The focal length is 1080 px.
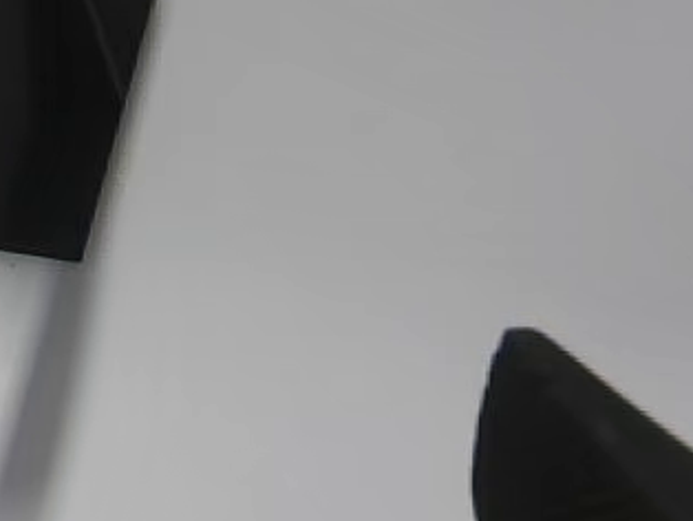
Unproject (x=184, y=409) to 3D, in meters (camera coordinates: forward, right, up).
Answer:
(0.357, -0.054, -0.049)

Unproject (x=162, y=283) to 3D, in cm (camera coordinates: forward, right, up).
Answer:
(38.3, -6.6, -0.8)

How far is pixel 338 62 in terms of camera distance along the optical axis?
1.503 ft

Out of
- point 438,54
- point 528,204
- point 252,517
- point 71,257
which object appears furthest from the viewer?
point 438,54

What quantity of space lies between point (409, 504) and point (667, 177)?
0.180m

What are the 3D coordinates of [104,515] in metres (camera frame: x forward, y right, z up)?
(0.333, -0.074, -0.079)

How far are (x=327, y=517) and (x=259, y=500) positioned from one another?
0.022m

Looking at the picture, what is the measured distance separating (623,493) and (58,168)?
0.338 m

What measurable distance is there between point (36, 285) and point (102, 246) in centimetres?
2.9

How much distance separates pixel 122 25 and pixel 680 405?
0.261 meters

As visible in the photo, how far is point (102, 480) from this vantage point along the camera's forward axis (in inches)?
13.34

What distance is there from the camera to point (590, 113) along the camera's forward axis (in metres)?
0.462

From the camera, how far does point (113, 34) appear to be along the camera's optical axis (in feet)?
1.457

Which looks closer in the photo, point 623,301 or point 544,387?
point 544,387

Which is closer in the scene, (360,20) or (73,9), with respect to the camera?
(73,9)

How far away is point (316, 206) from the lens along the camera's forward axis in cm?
41.3

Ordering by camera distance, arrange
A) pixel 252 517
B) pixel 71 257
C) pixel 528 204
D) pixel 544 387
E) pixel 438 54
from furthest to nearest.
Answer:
pixel 438 54
pixel 528 204
pixel 71 257
pixel 252 517
pixel 544 387

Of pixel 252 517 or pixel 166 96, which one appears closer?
pixel 252 517

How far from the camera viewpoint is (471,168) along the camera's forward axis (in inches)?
17.12

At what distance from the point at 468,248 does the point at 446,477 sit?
0.092 metres

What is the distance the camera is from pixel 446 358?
384 millimetres

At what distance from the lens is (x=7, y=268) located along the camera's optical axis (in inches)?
14.84

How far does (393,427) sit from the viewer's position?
36.6 cm
